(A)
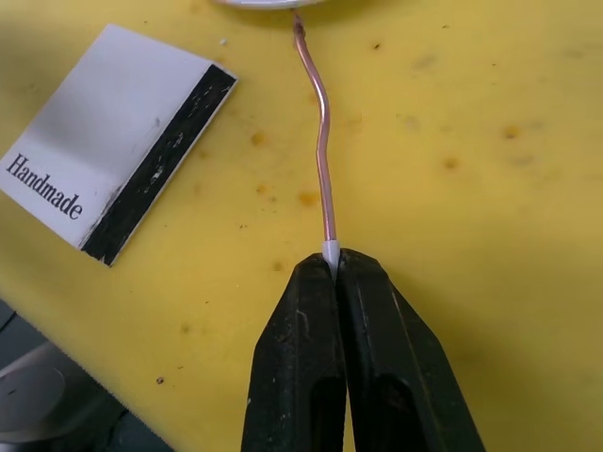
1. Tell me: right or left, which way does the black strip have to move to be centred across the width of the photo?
right
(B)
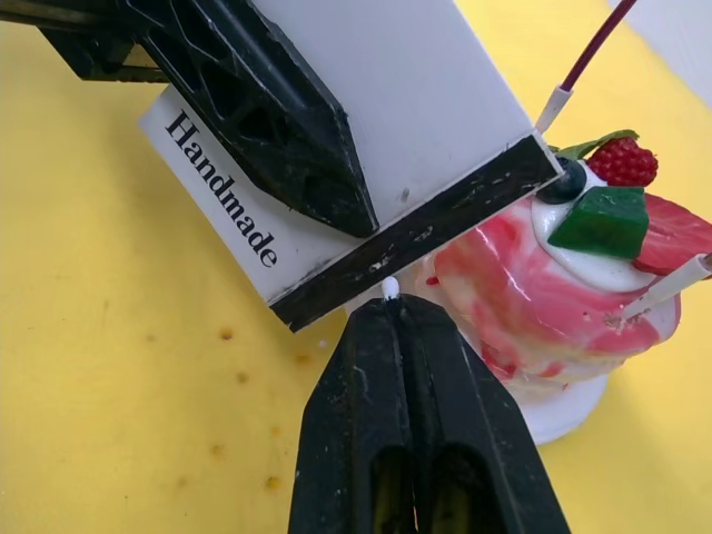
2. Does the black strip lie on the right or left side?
right
